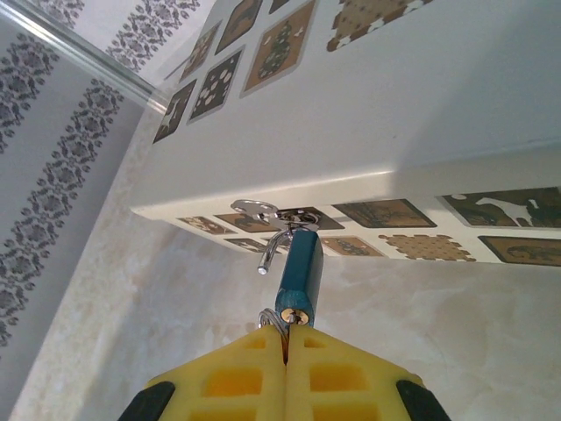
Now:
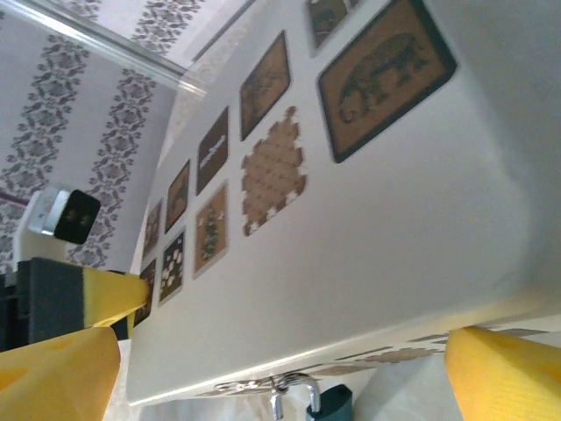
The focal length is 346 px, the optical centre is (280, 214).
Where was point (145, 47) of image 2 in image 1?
[119, 62]
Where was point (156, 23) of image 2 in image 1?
[135, 36]
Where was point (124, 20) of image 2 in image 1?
[102, 30]
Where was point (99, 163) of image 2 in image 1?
[52, 165]
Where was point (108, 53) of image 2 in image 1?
[79, 61]
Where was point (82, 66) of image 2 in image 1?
[50, 68]
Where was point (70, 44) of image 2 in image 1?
[40, 45]
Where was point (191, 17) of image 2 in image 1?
[171, 34]
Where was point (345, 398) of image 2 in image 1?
hidden
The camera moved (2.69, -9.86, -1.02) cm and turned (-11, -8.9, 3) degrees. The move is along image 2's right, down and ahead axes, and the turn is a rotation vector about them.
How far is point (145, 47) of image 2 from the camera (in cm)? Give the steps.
Same point in image 1: (119, 62)
Lens distortion: small
With the camera's turn undone = (119, 62) rotated by (11, 8.9, -3) degrees = (158, -5)
Disparity in y = -5 - 47 = -52 px
Pixels from centre = -5 - 214 = -219 px
Depth = (focal length × move down - pixels from centre × move ahead) / disparity = (346 × (-9.86) - (-219) × (-1.02)) / (-52) = (-3411.56 - 223.38) / (-52) = -3634.94 / (-52) = 69.9 cm
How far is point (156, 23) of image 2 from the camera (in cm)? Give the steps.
Same point in image 1: (135, 36)
Lens distortion: small
With the camera's turn undone = (135, 36) rotated by (11, 8.9, -3) degrees = (170, -37)
Disparity in y = -37 - 23 = -60 px
Pixels from centre = -37 - 214 = -251 px
Depth = (focal length × move down - pixels from centre × move ahead) / disparity = (346 × (-9.86) - (-251) × (-1.02)) / (-60) = (-3411.56 - 256.02) / (-60) = -3667.58 / (-60) = 61.1 cm
